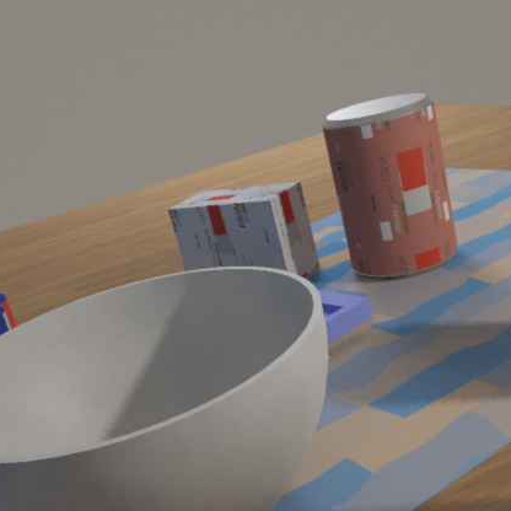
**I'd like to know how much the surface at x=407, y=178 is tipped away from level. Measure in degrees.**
90 deg

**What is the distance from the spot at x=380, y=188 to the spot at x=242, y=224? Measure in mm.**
108 mm

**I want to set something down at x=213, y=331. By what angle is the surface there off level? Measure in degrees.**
73 deg

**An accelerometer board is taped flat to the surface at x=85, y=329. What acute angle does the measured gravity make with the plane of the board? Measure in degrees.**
8 deg

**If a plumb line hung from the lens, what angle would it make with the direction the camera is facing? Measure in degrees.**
74 deg

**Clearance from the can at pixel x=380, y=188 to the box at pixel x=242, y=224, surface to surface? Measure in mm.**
31 mm

